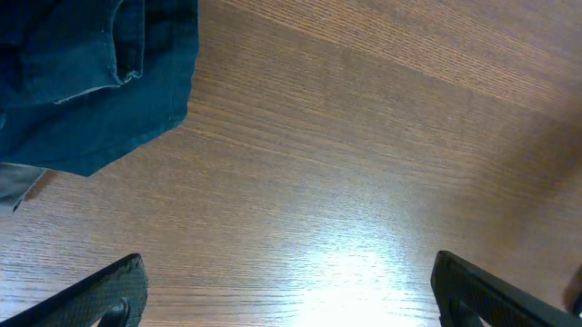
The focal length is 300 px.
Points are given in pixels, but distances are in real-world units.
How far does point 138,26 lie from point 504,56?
334 mm

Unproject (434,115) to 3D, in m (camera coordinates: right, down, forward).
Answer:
(0.142, -0.049, 0.294)

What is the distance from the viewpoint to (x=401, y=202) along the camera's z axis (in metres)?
0.31

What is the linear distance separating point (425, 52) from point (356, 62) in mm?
72

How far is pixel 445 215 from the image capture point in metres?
0.33

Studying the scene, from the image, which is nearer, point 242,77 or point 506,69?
point 242,77

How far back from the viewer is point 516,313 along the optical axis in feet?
0.20

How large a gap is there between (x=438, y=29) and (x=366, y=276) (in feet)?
0.85

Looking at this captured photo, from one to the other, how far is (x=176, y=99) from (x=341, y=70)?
0.469ft

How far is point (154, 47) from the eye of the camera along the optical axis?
0.16 metres

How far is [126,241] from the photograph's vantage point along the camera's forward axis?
0.25 metres

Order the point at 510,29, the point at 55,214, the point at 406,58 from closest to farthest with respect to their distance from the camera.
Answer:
the point at 55,214 < the point at 406,58 < the point at 510,29

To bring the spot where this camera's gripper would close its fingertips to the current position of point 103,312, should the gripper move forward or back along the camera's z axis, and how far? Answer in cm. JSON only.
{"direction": "back", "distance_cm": 2.1}

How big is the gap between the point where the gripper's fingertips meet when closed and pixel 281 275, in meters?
0.21

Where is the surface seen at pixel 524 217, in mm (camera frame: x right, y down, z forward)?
(289, 66, 364)

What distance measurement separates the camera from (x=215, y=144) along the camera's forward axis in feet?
0.81

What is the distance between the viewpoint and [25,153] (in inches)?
6.04

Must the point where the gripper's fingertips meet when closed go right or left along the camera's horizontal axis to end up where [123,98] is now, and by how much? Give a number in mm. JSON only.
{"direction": "left", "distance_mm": 91}

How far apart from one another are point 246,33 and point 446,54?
0.19 meters

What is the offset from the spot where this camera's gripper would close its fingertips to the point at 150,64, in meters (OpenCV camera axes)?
(-0.077, -0.089, 0.066)

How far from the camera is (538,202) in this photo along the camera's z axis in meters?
0.36

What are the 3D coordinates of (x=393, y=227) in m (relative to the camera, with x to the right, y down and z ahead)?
(0.108, 0.068, 0.315)

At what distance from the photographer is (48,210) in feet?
0.74

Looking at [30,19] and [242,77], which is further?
[242,77]

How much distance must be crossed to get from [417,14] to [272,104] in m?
0.16

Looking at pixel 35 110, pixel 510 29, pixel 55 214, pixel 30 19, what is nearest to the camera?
pixel 30 19

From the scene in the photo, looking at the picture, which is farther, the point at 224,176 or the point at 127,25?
the point at 224,176
